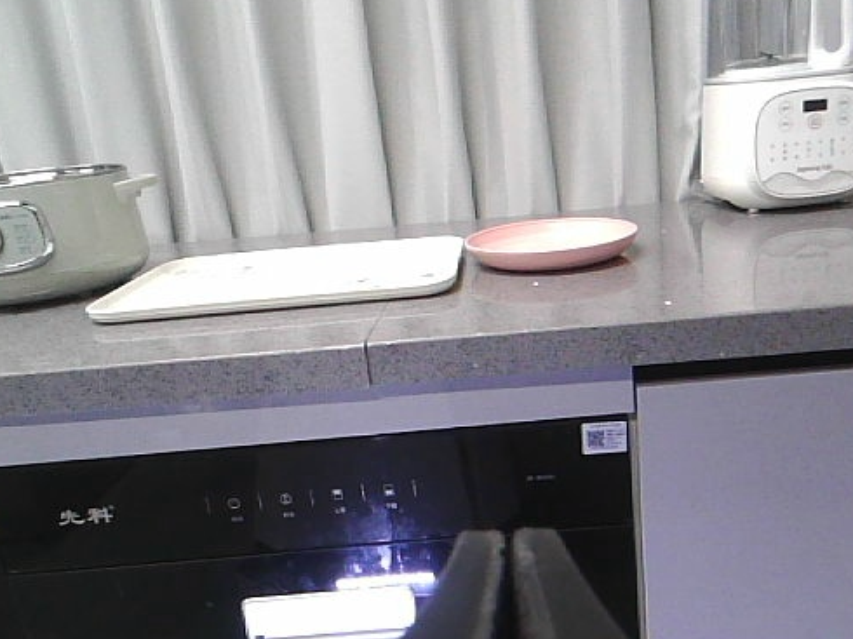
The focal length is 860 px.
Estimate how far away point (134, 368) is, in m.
0.738
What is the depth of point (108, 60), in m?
1.272
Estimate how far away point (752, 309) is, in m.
0.736
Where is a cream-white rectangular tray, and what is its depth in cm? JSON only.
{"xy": [345, 282], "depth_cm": 94.8}
